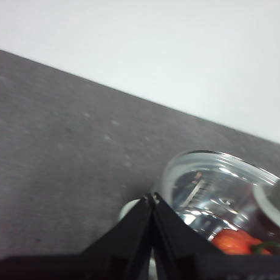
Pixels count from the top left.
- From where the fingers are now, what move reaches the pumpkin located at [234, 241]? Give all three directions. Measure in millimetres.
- Right by 91 mm; down by 131 mm; forward by 132 mm.
